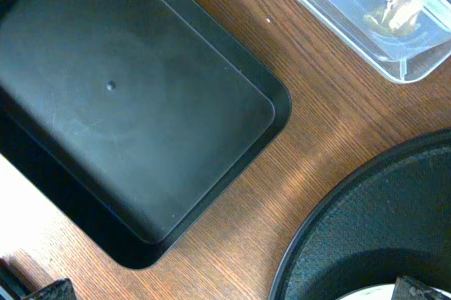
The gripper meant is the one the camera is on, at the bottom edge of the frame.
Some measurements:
(1) Suppose you drive the end effector forward by 30 centimetres. Would you still come up short of the shallow black tray at (x=421, y=218)? Format: JSON
Solution: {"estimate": false}
(2) How far left or right should I steer the arm to line up with the shallow black tray at (x=421, y=218) (centimetres)? Format: JSON Count left as positive.
Solution: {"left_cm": -15.7}
